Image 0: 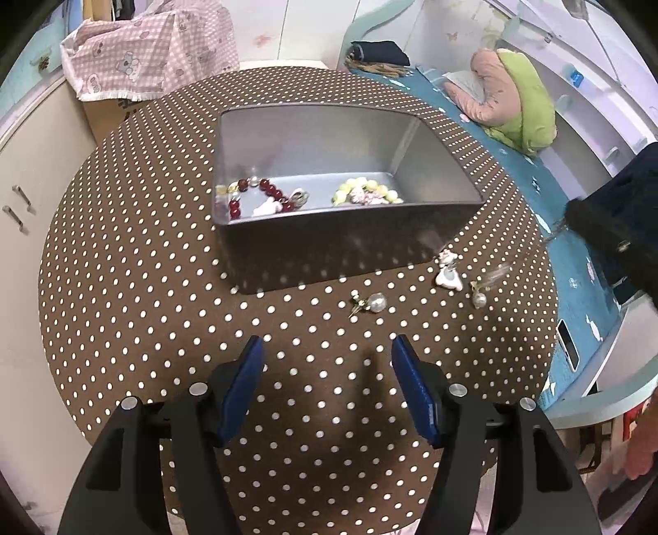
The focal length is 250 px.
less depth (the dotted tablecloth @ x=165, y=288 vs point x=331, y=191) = dotted tablecloth @ x=165, y=288
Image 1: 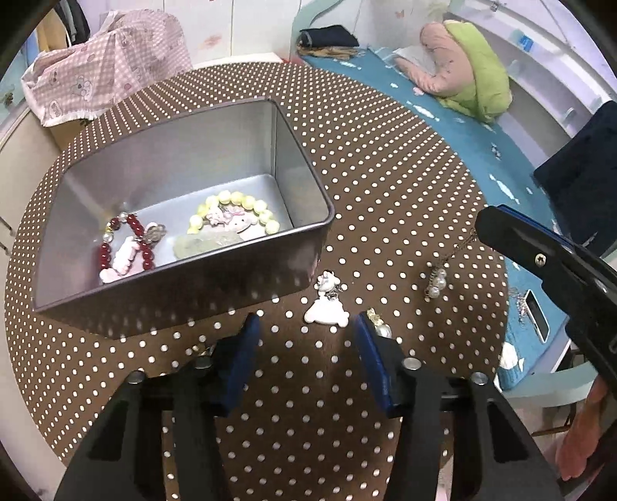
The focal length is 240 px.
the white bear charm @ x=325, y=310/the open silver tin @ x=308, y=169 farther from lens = white bear charm
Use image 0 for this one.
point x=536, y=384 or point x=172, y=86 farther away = point x=172, y=86
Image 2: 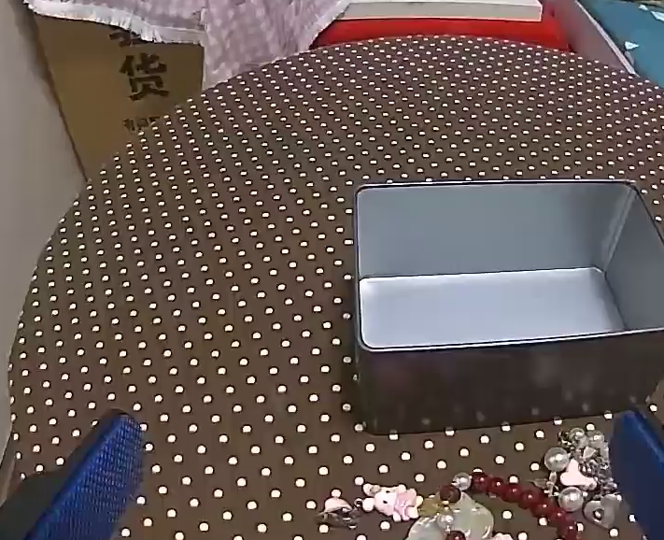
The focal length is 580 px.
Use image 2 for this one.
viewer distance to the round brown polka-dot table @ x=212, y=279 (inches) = 12.9
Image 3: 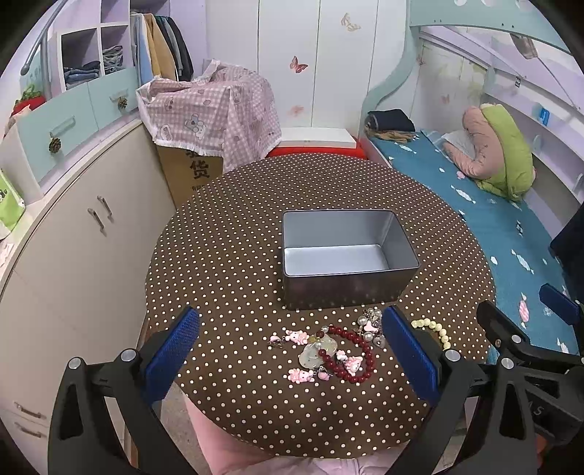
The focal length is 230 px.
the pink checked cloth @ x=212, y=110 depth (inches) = 30.3
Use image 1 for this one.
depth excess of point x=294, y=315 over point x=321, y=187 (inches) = 1.9
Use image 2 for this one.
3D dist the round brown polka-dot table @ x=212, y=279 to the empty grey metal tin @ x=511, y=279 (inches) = 6.7
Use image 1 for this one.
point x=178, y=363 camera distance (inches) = 4.4
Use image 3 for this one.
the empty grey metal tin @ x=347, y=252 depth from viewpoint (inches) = 12.1
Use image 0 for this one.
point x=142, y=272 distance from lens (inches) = 5.4
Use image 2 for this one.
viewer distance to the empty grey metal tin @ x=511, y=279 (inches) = 12.2
